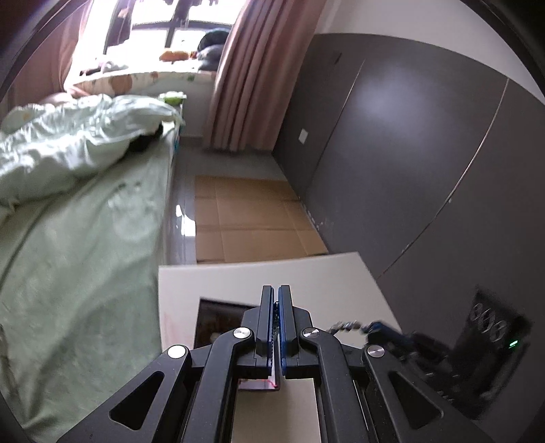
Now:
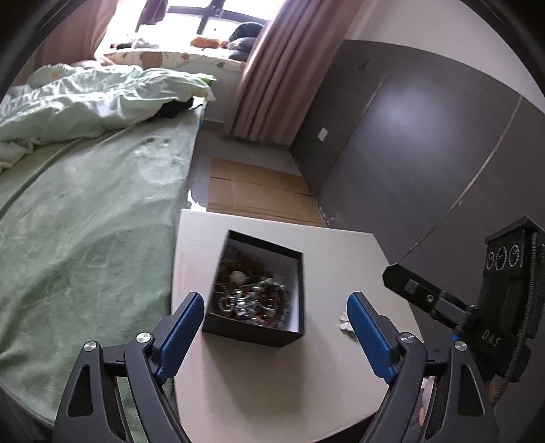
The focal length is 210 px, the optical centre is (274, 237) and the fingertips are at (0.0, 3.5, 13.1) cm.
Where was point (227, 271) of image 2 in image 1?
[207, 332]
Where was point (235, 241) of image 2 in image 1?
[209, 304]
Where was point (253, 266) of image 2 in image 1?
[230, 325]
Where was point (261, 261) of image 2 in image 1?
[237, 318]
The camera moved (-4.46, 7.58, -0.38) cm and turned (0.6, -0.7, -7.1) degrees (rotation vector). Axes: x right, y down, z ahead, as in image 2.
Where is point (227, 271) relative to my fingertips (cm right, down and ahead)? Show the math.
Match in image 1: (207, 332)
Lens distortion: too large to triangulate
Depth by eye ≈ 25.4 cm
Right of the camera ≈ -5.8 cm
Down from the camera ≈ 4.3 cm
From the fingertips = (right, down, depth) − fingertips = (-5.8, 4.3, 25.4) − (0.0, 3.5, 13.1) = (-5.8, 0.8, 12.3) cm
Between the fingers? no
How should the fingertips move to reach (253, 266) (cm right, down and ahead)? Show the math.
Match in image 1: (230, 325)
Lens distortion: too large to triangulate
Depth by eye ≈ 27.1 cm
Right of the camera ≈ -2.7 cm
Down from the camera ≈ 3.9 cm
From the fingertips = (right, down, depth) − fingertips = (-2.7, 3.9, 27.1) − (0.0, 3.5, 13.1) = (-2.7, 0.4, 14.0) cm
Between the fingers? no
